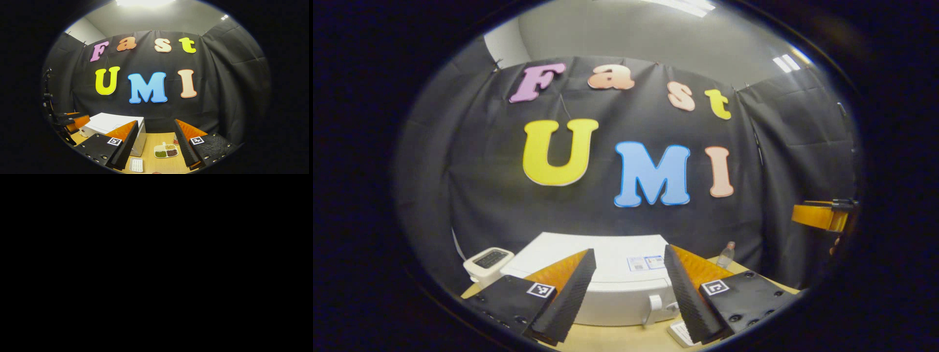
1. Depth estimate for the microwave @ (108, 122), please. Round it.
Roughly 0.41 m
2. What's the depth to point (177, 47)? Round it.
Roughly 0.71 m
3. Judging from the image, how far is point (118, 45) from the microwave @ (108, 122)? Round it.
Roughly 0.88 m
